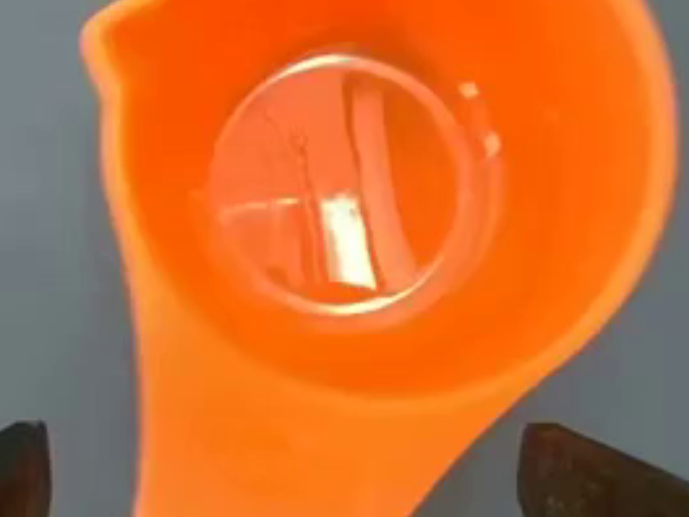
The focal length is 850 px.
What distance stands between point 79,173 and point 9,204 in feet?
0.049

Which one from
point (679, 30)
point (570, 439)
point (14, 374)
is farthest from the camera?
point (679, 30)

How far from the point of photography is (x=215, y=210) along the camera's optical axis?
157 millimetres

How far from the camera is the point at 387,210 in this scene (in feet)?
0.532

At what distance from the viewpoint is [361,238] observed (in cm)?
16.1

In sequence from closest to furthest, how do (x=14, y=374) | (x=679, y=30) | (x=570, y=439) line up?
1. (x=570, y=439)
2. (x=14, y=374)
3. (x=679, y=30)

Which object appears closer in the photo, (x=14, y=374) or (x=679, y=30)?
(x=14, y=374)

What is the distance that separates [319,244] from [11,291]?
0.195ft

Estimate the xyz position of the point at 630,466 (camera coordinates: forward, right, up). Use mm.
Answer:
(95, 30, -22)

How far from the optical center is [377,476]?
0.117 metres

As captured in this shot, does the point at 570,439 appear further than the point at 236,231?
No

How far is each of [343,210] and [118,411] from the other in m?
0.057

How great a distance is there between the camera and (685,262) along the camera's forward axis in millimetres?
177

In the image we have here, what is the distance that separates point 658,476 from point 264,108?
0.318 feet

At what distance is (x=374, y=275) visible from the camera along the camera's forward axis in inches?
6.31

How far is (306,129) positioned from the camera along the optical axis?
0.161m

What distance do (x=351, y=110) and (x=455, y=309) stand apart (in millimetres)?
42

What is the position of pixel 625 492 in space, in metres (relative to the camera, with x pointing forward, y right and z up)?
(0.088, 0.027, -0.023)

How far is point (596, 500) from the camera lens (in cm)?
9.2

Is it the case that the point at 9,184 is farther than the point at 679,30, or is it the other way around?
the point at 679,30

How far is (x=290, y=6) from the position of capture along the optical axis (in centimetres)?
14.4

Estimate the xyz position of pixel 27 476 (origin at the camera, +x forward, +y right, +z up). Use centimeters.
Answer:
(9.0, -3.6, -2.5)

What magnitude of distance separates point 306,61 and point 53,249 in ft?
0.195
